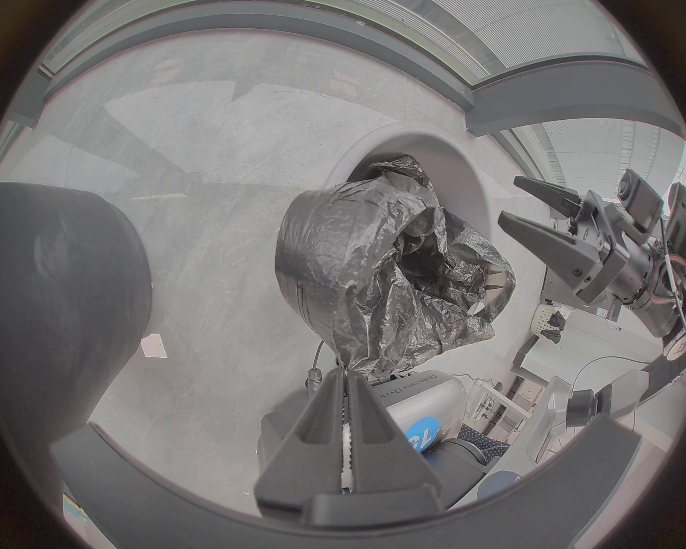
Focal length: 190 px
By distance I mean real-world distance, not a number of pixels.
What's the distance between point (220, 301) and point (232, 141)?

290 mm

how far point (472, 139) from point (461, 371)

1047 mm

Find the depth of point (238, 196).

276 mm

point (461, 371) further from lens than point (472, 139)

yes

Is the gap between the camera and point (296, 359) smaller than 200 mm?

no

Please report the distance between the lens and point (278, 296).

342 mm

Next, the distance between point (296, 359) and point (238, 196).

350 mm

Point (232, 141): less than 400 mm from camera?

yes

